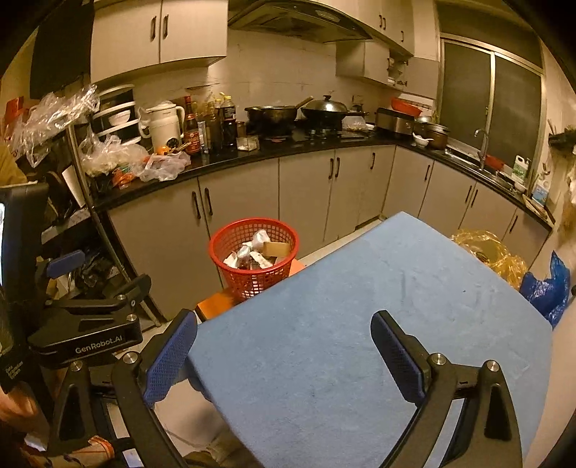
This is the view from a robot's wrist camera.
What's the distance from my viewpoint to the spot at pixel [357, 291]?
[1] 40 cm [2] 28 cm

[1]

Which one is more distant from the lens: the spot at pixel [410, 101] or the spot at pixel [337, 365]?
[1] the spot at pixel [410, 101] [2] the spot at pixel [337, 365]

[1]

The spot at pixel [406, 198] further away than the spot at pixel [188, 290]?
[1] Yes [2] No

[1]

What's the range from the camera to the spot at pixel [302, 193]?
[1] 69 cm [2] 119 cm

[2]

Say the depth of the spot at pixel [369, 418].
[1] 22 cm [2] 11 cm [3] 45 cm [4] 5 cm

[1]

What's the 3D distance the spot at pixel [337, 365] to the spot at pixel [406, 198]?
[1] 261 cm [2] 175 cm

[2]

